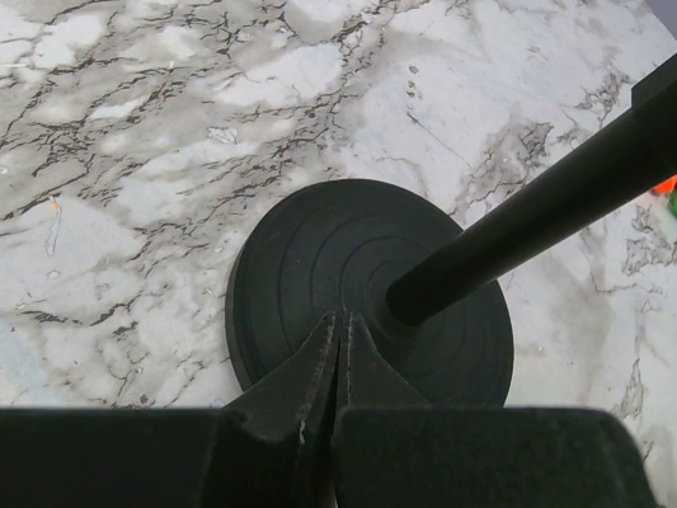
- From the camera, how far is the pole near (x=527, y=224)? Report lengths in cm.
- Looks like 11.4cm.
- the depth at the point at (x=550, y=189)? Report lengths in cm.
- Depth: 10.7cm.
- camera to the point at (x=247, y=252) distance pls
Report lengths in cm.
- Depth: 16.6cm.
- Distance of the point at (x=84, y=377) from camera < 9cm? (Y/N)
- N
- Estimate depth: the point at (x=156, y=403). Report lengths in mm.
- Approximately 145mm.
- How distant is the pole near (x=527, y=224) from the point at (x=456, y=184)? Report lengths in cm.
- roughly 13.0cm
